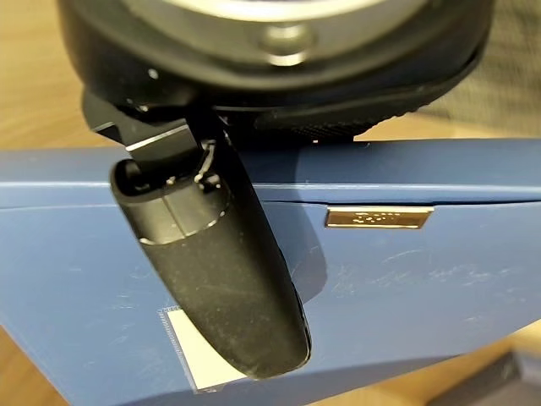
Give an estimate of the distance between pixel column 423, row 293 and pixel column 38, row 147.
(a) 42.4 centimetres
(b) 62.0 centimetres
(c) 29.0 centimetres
c
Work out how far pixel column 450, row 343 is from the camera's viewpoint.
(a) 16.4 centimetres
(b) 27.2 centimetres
a
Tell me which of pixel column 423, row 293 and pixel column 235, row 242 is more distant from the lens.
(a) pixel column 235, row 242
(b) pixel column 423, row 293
b
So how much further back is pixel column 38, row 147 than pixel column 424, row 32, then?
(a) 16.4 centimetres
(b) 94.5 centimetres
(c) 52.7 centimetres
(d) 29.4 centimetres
a
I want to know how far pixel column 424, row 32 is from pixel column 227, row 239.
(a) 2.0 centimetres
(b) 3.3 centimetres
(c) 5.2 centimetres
c
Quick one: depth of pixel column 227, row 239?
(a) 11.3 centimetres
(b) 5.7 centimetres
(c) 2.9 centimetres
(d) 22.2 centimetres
b
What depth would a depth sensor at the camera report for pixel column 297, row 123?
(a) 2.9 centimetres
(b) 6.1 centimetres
b
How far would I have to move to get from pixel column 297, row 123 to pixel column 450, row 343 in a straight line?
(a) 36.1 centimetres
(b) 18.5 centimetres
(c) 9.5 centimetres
b
